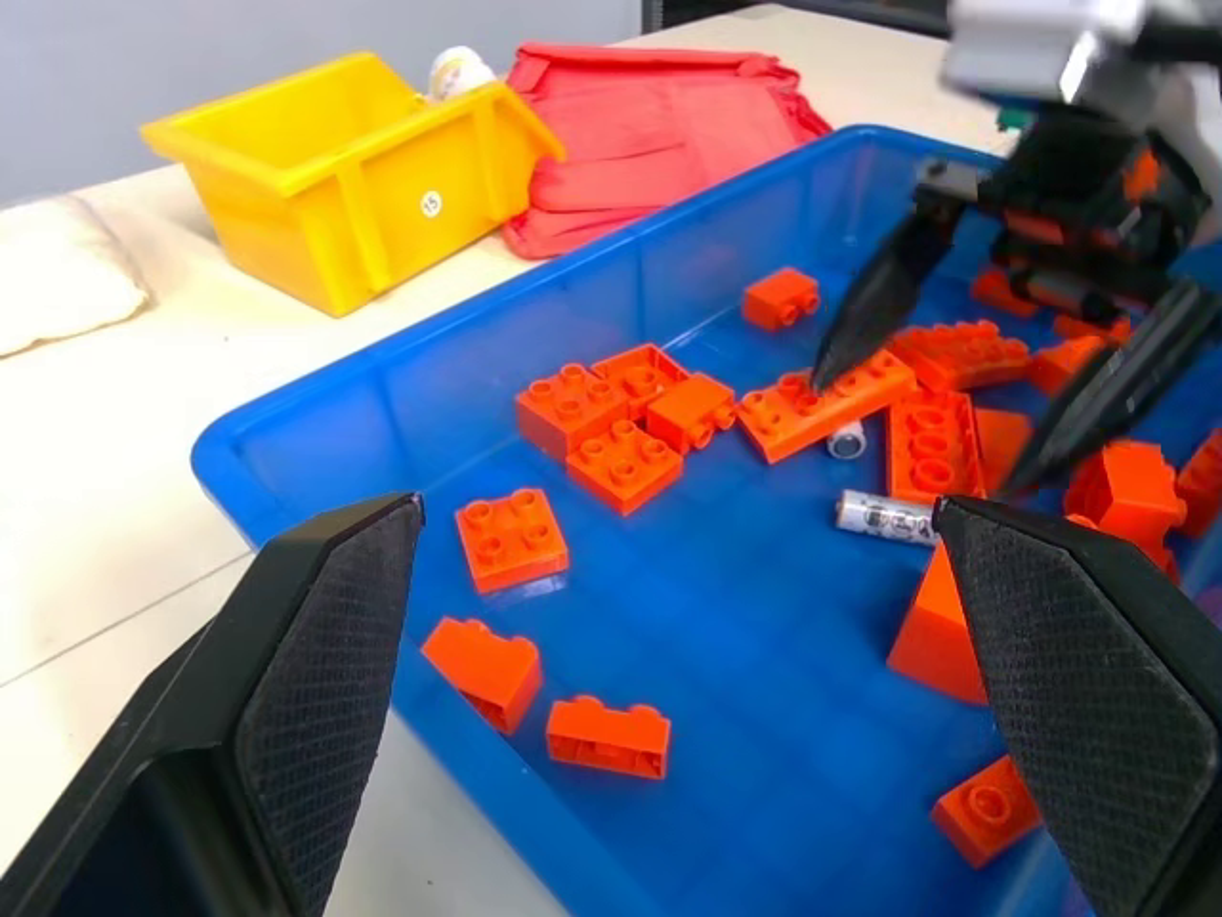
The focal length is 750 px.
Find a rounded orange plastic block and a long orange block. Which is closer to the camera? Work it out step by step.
Rounded orange plastic block: at (493, 669), depth: about 20.0 cm
Long orange block: at (787, 419), depth: about 27.5 cm
Compare the depths: 20.0 < 27.5
Closer to the camera: rounded orange plastic block
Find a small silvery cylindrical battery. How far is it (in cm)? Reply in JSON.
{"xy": [867, 514], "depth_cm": 24.2}
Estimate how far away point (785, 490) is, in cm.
26.8
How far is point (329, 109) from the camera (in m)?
0.432
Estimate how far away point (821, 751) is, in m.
0.197
